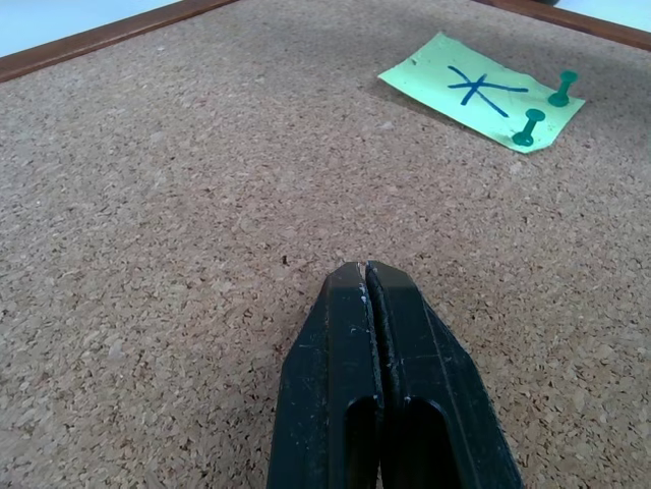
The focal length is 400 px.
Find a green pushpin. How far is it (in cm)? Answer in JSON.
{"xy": [523, 138], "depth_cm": 15.4}
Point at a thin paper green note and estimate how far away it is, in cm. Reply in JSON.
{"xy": [493, 97], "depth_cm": 17.1}
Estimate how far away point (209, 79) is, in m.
0.18
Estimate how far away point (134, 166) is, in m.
0.14
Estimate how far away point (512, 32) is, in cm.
22.2
